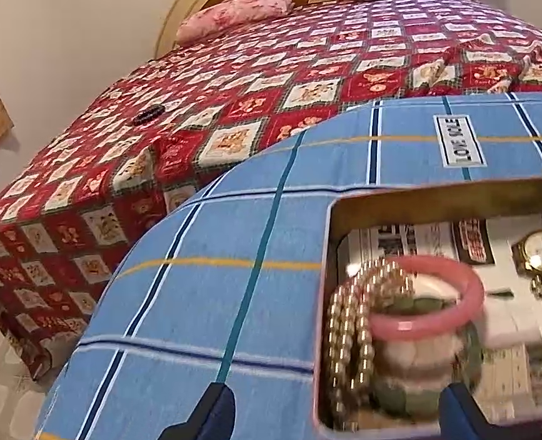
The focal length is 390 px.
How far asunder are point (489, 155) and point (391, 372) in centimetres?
21.7

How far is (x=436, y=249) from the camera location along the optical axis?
224 millimetres

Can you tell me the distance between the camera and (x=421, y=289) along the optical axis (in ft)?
0.673

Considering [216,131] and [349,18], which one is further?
[349,18]

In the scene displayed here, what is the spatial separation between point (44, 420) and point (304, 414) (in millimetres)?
186

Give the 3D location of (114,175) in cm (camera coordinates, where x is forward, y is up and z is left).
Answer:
(57.1, 7.8, 24.8)

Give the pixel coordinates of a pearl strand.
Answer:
(350, 340)

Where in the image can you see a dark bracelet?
(148, 113)

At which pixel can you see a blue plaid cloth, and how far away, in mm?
(269, 309), 228 mm

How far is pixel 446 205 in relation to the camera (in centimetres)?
21.7

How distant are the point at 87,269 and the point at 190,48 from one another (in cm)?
135.9

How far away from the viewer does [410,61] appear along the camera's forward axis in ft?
1.773

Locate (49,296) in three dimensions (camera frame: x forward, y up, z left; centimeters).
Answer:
(79.3, -15.2, 53.3)

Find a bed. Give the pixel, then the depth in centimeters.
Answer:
[331,65], 61.9 centimeters

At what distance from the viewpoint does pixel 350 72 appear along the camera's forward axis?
554 millimetres

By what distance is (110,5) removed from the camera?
2.142 m

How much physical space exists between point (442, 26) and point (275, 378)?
94.6 cm

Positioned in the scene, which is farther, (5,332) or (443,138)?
(5,332)

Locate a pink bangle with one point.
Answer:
(425, 306)

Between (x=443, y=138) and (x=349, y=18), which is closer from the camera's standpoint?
(x=443, y=138)

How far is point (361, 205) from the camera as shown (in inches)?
8.99

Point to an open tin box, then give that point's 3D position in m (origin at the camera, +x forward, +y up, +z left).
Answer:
[462, 190], at (0.208, 0.021, -0.112)

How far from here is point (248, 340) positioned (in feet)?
0.698
